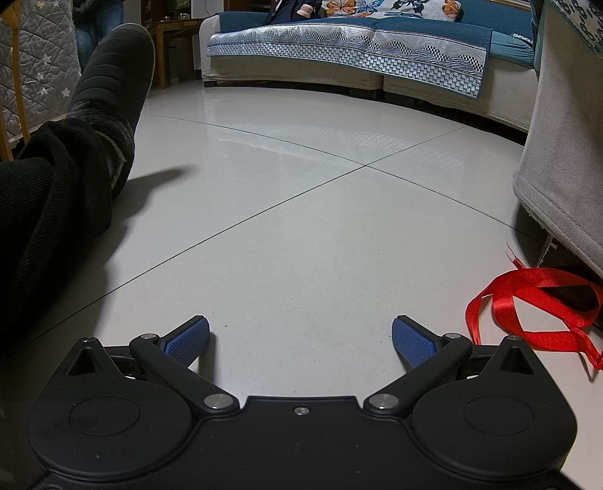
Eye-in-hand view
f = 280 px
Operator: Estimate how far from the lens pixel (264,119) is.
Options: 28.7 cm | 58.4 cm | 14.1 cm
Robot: 58.4 cm
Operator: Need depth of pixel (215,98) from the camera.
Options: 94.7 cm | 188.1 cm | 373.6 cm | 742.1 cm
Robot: 94.7 cm
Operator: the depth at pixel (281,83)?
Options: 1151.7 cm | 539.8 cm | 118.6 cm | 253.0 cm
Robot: 118.6 cm
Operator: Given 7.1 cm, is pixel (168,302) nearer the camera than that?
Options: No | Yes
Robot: No
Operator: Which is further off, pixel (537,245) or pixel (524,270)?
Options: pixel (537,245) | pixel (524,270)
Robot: pixel (537,245)
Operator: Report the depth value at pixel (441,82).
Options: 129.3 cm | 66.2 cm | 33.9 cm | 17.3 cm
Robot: 66.2 cm
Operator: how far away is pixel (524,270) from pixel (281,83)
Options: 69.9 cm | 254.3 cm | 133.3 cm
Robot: 133.3 cm
